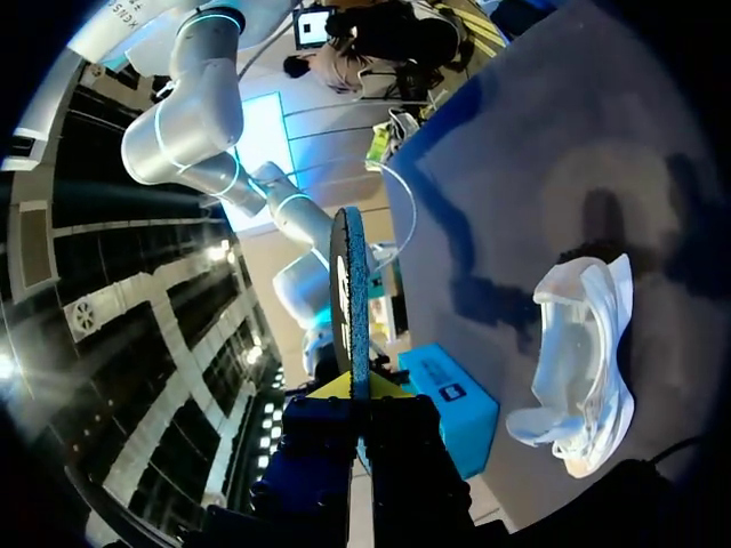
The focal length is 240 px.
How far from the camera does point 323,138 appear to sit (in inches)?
70.81

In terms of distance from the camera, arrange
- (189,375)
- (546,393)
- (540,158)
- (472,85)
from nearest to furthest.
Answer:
(546,393) → (540,158) → (472,85) → (189,375)

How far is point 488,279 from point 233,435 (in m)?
6.712

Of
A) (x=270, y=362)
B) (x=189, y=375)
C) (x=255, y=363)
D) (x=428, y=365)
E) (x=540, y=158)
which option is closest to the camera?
(x=540, y=158)

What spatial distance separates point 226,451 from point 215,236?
5800 mm

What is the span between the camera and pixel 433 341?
0.787 m

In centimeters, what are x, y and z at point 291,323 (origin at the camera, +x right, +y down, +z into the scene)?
(-78.9, 48.4, 255.2)

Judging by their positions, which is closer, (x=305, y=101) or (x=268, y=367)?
(x=305, y=101)

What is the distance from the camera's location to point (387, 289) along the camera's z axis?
1.800 meters

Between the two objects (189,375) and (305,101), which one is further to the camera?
(189,375)

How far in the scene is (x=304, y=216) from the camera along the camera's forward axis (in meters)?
0.467

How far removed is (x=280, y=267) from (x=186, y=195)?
16.725 feet

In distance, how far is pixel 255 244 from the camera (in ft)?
7.069

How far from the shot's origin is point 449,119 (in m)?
0.389

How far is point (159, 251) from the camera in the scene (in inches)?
152.57

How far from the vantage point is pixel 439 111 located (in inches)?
16.14

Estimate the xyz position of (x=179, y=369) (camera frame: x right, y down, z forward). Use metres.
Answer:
(-3.878, 1.894, 3.756)

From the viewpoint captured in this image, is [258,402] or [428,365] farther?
[258,402]

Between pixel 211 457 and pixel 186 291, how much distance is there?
3934 millimetres

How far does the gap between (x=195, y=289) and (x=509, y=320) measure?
20.661 ft

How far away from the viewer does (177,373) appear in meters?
3.647

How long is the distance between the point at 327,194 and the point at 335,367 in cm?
201.4

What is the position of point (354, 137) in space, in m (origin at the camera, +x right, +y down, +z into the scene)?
(-0.078, -1.238, 1.849)
